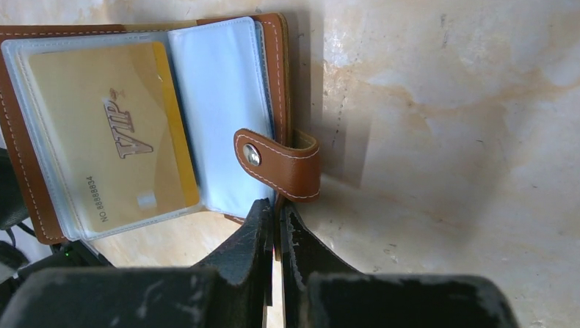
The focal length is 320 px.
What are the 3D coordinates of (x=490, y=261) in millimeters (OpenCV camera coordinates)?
(65, 32, 104)

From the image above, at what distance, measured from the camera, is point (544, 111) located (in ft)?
0.27

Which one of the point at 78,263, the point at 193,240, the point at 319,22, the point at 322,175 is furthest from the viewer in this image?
the point at 78,263

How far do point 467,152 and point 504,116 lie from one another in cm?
1.4

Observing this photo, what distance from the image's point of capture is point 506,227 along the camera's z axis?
0.318 feet

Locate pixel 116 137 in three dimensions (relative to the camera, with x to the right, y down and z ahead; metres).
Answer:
(-0.082, -0.012, 0.148)

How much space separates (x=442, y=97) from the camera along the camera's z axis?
0.10 m

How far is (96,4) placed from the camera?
19.6 centimetres

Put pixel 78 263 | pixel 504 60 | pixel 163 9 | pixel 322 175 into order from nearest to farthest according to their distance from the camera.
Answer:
pixel 504 60
pixel 322 175
pixel 163 9
pixel 78 263

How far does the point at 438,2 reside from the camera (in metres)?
0.09

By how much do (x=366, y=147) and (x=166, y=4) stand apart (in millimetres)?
123

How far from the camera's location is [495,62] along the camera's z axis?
0.278 feet

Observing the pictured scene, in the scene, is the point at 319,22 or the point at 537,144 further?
the point at 319,22

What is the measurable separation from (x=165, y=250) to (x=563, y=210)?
255mm

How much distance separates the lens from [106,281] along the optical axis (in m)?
0.03

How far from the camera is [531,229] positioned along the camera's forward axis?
0.306 feet

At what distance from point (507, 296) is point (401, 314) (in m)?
0.10

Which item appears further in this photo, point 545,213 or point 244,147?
point 244,147

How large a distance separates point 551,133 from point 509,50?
0.079 ft

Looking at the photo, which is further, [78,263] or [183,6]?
[78,263]

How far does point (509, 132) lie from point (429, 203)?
3.3cm

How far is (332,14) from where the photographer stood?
0.352 ft

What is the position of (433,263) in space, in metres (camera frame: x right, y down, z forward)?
(0.052, 0.036, 0.116)
